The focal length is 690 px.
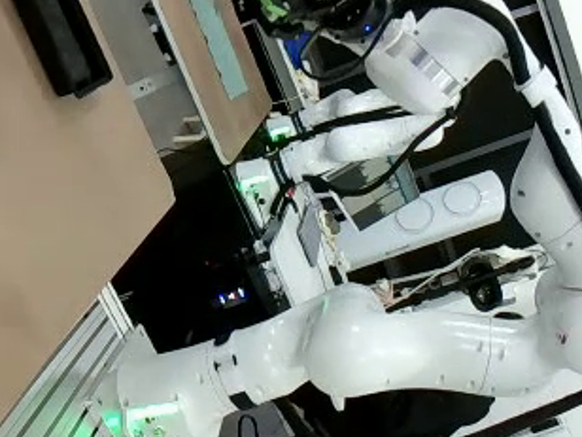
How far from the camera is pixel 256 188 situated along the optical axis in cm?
202.6

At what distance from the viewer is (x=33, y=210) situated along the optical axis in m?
0.66

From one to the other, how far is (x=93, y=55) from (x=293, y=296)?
1.36 meters

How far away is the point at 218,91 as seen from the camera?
206.4 centimetres

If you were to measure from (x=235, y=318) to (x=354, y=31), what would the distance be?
7.050 ft

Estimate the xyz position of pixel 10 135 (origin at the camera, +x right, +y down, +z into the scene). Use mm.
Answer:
(-288, -89, 661)

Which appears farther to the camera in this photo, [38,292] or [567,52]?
[567,52]

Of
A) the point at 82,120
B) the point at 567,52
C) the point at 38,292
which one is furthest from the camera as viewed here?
the point at 567,52

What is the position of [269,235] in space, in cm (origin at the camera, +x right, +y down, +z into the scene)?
(-6.8, 5.2, 212.6)

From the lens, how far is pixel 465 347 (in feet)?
2.77

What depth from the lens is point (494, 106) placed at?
4.64 meters

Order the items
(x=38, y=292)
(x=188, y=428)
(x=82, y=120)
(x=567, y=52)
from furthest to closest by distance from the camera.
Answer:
(x=567, y=52)
(x=188, y=428)
(x=82, y=120)
(x=38, y=292)

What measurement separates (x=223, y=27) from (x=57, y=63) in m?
1.68

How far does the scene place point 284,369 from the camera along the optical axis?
917 millimetres

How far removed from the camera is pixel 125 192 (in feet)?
2.94

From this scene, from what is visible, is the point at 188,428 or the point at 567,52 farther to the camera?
the point at 567,52

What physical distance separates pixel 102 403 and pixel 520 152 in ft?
14.26

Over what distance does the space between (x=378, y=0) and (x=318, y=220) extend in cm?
199.0

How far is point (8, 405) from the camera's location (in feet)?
1.67

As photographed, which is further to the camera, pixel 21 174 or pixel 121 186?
pixel 121 186

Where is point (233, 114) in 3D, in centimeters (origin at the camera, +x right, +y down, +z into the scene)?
(-18.3, -32.9, 214.4)

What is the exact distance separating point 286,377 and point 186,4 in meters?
1.44

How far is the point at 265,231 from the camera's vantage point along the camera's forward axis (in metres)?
2.12
